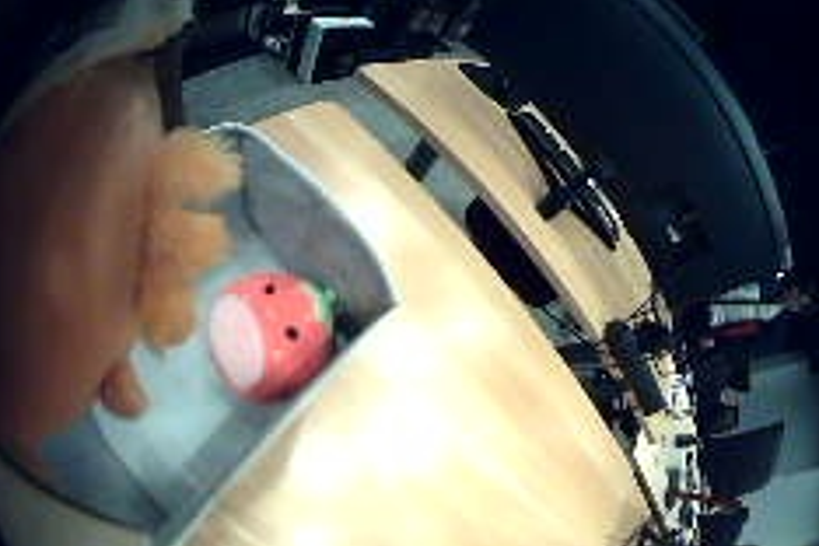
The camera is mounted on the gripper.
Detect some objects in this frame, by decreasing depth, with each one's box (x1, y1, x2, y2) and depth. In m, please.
wooden desk: [360, 60, 651, 336], 0.467 m
red strawberry plush toy: [210, 273, 332, 402], 0.196 m

